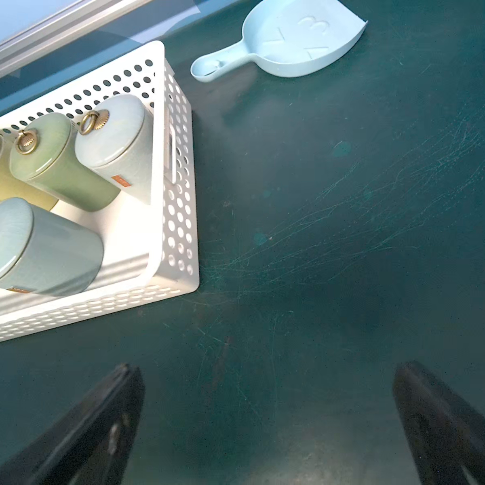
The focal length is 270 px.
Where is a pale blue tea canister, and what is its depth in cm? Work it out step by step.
Location: (29, 251)
Edge pixels: (25, 292), (39, 208)
Apparent size = √((39 − 25)² + (292 − 208)²) = 85 px
Actual size ≈ 7.9 cm
Distance = focal length × actual size ÷ apparent size = 270 × 7.9 ÷ 85 = 25.1 cm
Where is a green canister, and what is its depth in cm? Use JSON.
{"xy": [43, 159], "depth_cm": 28.2}
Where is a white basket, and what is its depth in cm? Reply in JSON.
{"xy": [148, 271], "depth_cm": 20.1}
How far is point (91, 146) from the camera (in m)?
0.260
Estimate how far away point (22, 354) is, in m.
0.311
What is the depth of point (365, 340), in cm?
21.6
